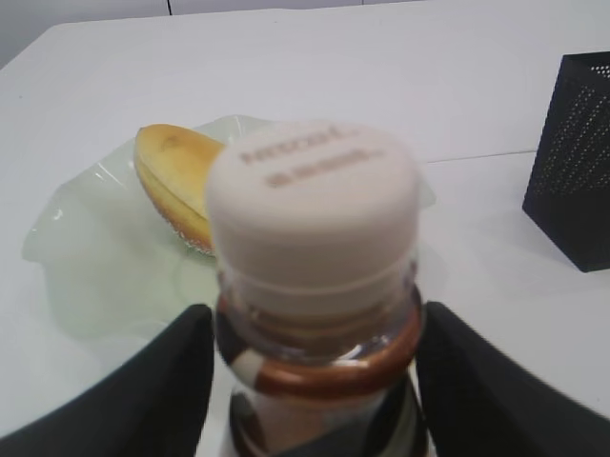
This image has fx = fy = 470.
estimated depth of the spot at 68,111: 21.2 inches
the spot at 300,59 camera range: 25.9 inches
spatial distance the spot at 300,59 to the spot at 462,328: 23.9 inches
